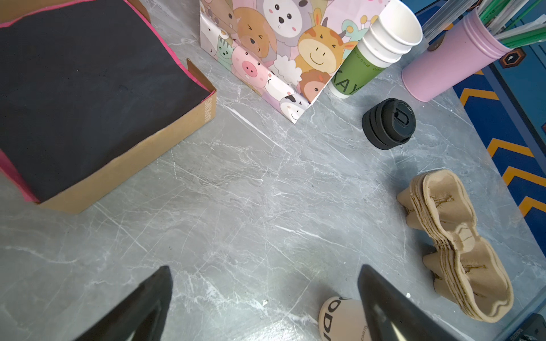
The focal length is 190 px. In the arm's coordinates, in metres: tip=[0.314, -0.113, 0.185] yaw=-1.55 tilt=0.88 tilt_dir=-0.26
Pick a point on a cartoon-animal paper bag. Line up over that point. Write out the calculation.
Cartoon-animal paper bag: at (283, 44)
Where the gripper would land: (225, 258)
Error right in the image ≈ 0.042 m
Error up in the image ≈ 0.237 m
Image right, in the arm's axes = (cos(yaw), sin(yaw)) = (cos(-1.55), sin(-1.55)) = (0.021, -1.000)
Image up, in the arm's axes = (-sin(yaw), cos(yaw)) = (1.000, 0.021)
Move = error right × image right + error up × image up = 0.042 × (0.021, -1.000) + 0.237 × (1.000, 0.021) = (0.238, -0.037) m
Target = tip + move = (0.314, -0.113) + (0.238, -0.037) = (0.552, -0.150) m
Length of the move = √(0.238² + (-0.037)²) = 0.241 m
Lined up to begin with (within 0.02 m)? 0.241 ≥ 0.02, so no
